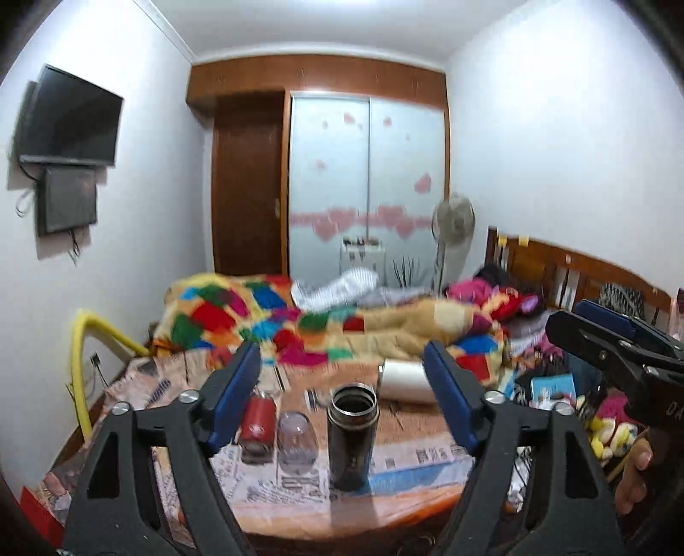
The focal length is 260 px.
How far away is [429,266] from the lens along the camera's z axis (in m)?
2.436

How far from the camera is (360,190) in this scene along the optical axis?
223.9cm

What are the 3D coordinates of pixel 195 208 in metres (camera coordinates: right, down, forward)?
(-1.554, -0.708, 2.410)

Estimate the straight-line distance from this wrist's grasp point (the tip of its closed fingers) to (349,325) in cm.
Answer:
87.0

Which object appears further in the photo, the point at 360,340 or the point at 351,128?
the point at 351,128

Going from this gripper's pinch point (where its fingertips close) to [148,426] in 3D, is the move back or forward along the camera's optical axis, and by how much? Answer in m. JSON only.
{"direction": "back", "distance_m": 0.069}

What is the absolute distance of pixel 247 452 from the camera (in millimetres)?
375

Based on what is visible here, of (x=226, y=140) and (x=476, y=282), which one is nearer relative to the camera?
(x=476, y=282)

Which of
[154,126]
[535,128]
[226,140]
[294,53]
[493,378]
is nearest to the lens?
[493,378]

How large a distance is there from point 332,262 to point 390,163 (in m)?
1.048

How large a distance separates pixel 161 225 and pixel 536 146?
2718mm

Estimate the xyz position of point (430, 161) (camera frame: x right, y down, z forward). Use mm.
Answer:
(832, -1072, 2215)

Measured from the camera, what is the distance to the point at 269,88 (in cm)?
183.2

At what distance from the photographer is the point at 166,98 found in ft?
4.570

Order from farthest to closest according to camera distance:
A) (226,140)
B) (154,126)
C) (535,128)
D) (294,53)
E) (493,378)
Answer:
1. (226,140)
2. (294,53)
3. (154,126)
4. (535,128)
5. (493,378)

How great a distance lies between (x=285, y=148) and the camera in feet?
6.689

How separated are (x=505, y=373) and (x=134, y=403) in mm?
1262

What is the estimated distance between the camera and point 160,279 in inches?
68.21

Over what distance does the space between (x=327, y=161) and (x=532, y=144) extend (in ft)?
5.389

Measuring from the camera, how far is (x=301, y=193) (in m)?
2.200

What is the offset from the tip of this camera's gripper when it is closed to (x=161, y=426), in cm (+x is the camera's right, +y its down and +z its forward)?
(-6.1, 1.6, -6.8)

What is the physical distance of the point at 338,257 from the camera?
2375 mm

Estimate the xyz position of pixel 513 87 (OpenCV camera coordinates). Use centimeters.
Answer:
(114.8, -126.2, 112.9)

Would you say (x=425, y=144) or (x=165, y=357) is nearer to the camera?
(x=165, y=357)

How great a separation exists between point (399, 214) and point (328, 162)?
0.784 m

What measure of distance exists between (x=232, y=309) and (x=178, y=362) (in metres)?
0.315

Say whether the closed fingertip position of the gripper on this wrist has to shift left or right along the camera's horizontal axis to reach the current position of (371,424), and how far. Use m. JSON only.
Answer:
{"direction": "right", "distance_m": 0.033}
